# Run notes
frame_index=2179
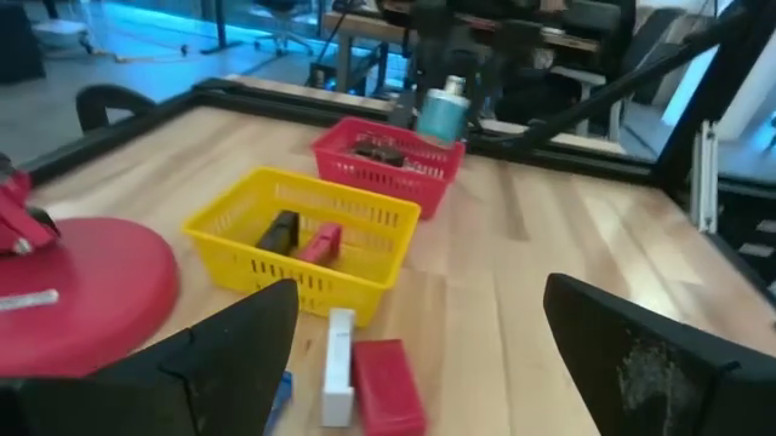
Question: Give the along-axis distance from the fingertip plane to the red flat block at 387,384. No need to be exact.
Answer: 92 mm.

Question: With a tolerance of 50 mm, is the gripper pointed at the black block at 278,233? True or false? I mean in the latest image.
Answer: False.

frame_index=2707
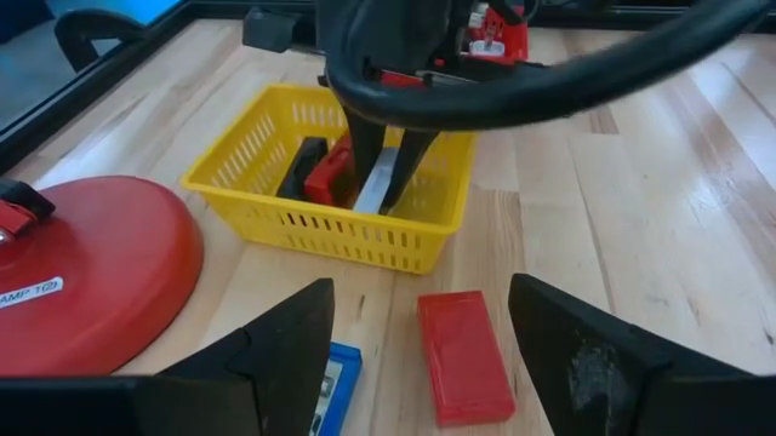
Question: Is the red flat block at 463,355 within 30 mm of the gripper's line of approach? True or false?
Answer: False.

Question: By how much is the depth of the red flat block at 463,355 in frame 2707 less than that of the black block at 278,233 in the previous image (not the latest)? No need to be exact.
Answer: 130 mm.

